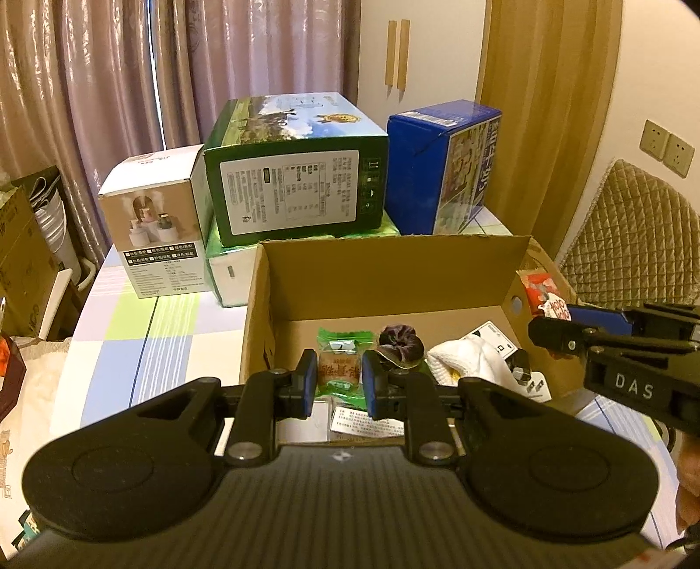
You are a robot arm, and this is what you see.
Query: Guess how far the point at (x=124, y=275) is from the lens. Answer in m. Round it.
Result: 0.47 m.
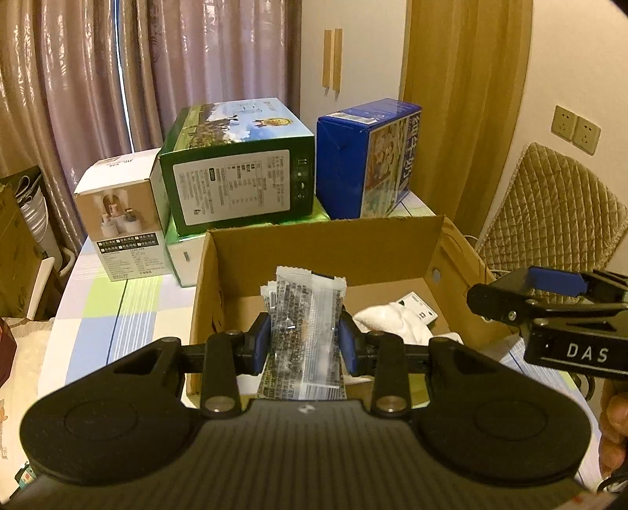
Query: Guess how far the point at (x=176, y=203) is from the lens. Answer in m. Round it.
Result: 0.36 m.
